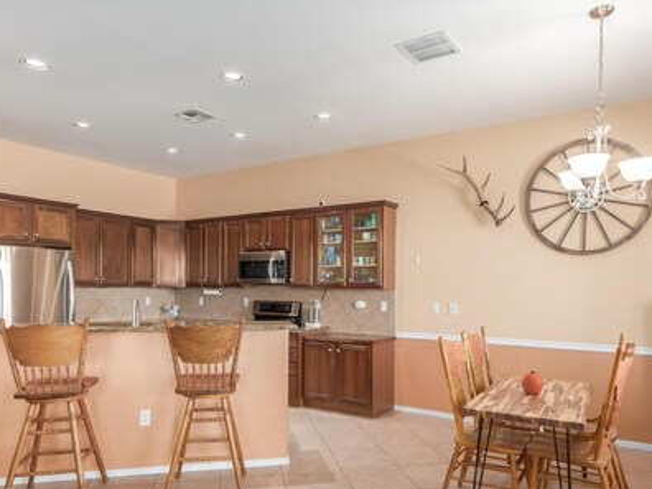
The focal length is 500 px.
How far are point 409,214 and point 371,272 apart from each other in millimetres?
754

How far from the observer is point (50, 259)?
5.40m

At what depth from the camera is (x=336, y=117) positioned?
4.88m

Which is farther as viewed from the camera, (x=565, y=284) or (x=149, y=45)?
(x=565, y=284)

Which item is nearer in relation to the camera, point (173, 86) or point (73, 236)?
point (173, 86)

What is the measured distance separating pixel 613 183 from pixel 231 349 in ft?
11.6

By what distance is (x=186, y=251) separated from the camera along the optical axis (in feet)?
23.1

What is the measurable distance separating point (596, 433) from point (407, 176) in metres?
3.48

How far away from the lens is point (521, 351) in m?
4.69

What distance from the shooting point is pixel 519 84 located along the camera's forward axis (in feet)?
13.2

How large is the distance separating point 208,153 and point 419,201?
8.65 feet

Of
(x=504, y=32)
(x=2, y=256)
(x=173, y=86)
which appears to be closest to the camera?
(x=504, y=32)

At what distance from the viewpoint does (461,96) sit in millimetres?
4292

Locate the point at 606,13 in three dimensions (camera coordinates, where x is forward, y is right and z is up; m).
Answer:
(3.03, 1.65, 1.34)

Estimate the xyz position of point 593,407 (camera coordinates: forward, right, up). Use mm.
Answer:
(4025, 2216, -1354)

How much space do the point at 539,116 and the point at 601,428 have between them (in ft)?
10.2

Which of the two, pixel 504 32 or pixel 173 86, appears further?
pixel 173 86

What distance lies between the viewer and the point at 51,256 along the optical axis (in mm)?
5419

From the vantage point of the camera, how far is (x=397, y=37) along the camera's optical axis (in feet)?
10.9

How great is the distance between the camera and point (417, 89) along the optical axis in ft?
13.7

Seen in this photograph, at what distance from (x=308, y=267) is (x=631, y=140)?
340 centimetres

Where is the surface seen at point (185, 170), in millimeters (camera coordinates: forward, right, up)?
(7034, -1942, 1004)

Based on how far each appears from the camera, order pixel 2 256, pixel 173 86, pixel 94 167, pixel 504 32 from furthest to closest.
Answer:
1. pixel 94 167
2. pixel 2 256
3. pixel 173 86
4. pixel 504 32
